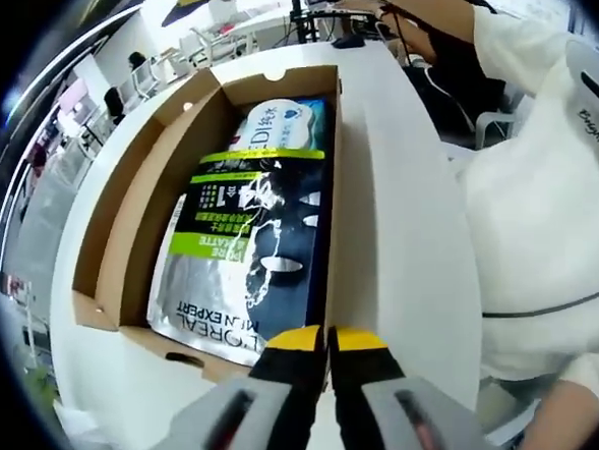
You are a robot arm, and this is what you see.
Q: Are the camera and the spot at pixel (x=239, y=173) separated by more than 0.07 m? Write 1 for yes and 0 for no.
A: 1
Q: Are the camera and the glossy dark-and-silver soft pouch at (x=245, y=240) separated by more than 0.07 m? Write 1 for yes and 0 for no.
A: 1
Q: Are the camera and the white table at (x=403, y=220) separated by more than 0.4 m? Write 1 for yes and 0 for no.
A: 0
